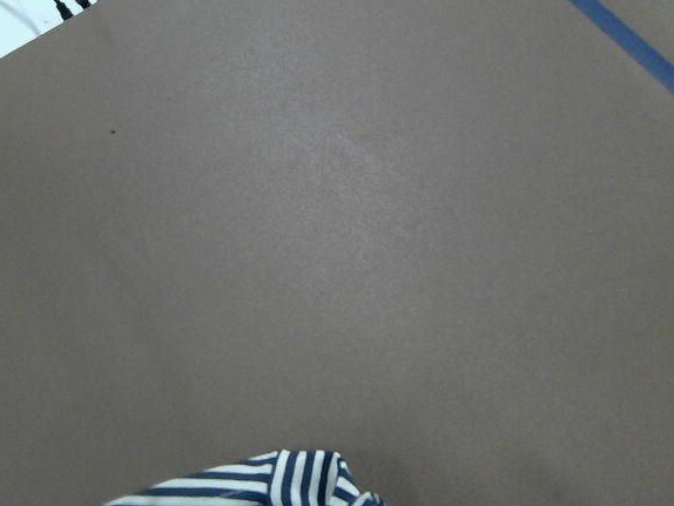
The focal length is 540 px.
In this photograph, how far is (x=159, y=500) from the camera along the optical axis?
0.182m

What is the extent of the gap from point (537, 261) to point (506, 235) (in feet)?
0.051

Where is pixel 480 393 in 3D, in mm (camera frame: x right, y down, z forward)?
(52, 51, 198)

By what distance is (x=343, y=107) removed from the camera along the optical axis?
0.248m

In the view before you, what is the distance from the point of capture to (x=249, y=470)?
18.3 cm

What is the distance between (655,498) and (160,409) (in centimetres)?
17.6

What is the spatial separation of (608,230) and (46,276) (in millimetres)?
232

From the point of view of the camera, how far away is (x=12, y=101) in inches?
10.46

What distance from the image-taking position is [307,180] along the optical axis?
236 mm

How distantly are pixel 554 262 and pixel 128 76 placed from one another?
214 mm

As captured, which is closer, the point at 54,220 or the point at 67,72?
the point at 54,220

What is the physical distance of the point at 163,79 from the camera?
26.3cm

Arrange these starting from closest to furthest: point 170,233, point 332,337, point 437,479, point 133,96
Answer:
point 437,479 → point 332,337 → point 170,233 → point 133,96

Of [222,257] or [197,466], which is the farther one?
[222,257]

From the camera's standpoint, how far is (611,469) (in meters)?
0.185

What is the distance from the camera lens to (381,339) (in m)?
0.208

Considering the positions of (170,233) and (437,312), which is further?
(170,233)

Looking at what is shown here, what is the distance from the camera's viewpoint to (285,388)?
0.204 meters

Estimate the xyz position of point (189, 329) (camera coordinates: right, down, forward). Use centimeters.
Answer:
(-5.9, 3.1, 21.5)

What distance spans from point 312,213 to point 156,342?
82 mm

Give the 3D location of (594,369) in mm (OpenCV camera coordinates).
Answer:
(93, 42, 198)

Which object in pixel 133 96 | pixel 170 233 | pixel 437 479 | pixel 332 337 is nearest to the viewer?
pixel 437 479

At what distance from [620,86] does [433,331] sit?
0.138m
